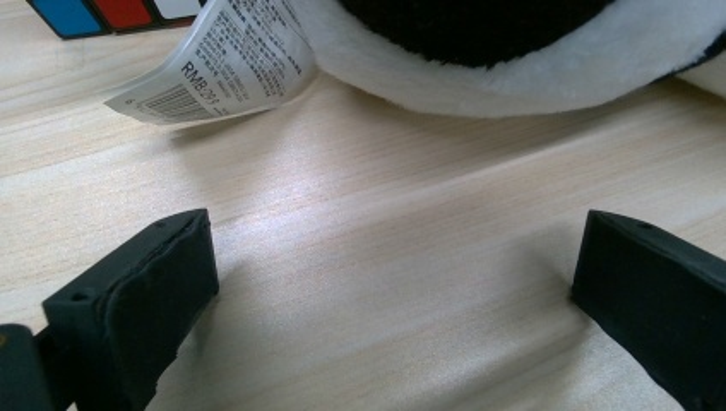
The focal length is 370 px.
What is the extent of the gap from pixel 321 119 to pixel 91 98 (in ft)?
0.261

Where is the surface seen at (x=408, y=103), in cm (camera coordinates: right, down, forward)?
(1.2, -2.6, 9.6)

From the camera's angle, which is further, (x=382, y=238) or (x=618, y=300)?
(x=382, y=238)

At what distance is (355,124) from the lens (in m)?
0.126

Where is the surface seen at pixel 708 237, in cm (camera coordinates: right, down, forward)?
(10.5, 1.0, 11.1)

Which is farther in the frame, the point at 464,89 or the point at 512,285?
the point at 512,285

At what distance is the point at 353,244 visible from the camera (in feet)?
0.356

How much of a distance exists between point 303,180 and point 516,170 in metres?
0.069

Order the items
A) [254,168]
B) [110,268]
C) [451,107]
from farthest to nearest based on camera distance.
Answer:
[254,168]
[451,107]
[110,268]

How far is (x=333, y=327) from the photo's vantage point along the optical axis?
0.099 metres

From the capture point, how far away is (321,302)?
0.333 feet

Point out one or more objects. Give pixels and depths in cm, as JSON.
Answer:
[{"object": "plush", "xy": [480, 77], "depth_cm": 7.6}]

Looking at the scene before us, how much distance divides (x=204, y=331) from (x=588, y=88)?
10.9 cm

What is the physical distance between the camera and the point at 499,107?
88 mm

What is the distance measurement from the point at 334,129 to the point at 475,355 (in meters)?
0.081

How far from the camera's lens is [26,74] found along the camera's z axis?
0.429 ft

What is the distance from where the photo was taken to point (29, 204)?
0.361 ft

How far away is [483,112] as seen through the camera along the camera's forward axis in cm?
9.3
